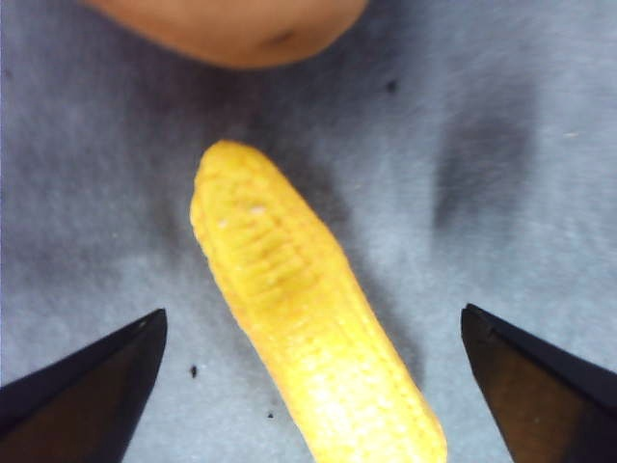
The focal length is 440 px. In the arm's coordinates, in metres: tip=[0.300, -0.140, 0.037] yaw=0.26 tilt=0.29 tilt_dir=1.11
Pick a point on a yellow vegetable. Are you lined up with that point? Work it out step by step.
Yellow vegetable: at (309, 327)
Going straight down, the gripper lands at: (315, 320)
Gap right in the image ≈ -0.004 m
Gap up in the image ≈ 0.002 m
Image right, in the arm's axes = (cos(yaw), sin(yaw)) = (cos(0.26), sin(0.26)) = (0.966, 0.257)
Image up, in the arm's axes = (-sin(yaw), cos(yaw)) = (-0.257, 0.966)
Move = gap right × image right + gap up × image up = -0.004 × (0.966, 0.257) + 0.002 × (-0.257, 0.966) = (-0.004, 0.001) m
Target = tip + move = (0.300, -0.140) + (-0.004, 0.001) = (0.296, -0.139) m
Length of the move = √((-0.004)² + 0.001²) = 0.004 m
Lined up (within 0.02 m)? 0.004 < 0.02, so yes
